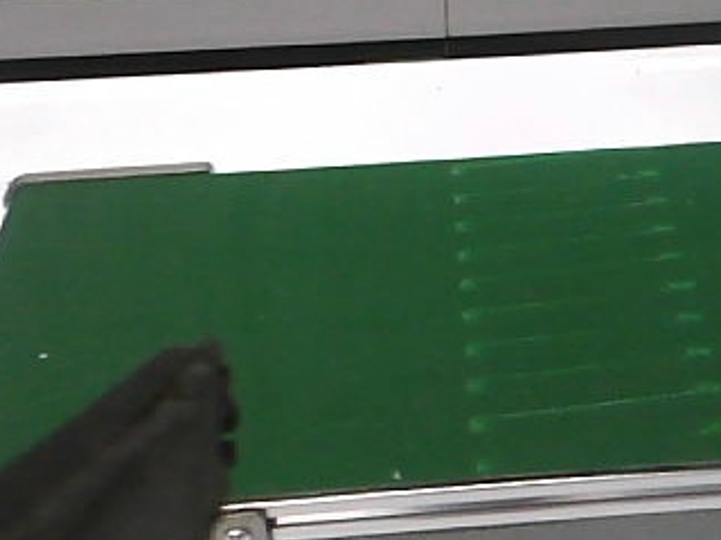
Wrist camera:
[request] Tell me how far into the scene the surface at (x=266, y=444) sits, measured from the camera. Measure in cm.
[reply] It's roughly 35.0 cm from the lens.
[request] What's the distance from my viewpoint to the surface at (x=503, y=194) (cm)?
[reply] Estimated at 41.9 cm.
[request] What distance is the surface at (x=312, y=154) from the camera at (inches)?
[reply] It's about 21.8 in away.
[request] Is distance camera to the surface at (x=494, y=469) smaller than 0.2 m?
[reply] no
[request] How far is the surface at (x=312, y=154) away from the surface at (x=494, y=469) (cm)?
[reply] That's roughly 25.7 cm.
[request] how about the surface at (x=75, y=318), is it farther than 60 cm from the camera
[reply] no
